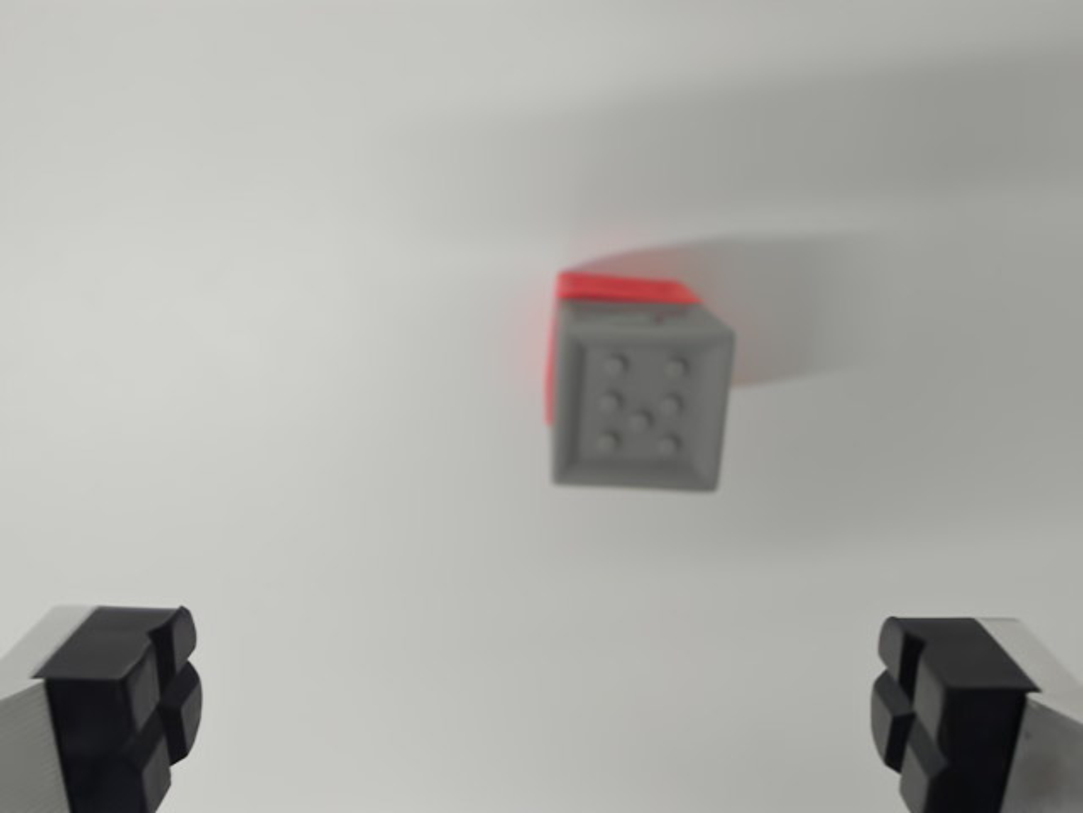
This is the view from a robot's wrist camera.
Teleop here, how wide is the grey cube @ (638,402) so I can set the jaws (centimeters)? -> 5.6
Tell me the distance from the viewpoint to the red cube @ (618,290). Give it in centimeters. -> 34.0
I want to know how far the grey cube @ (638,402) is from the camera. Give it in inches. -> 10.9
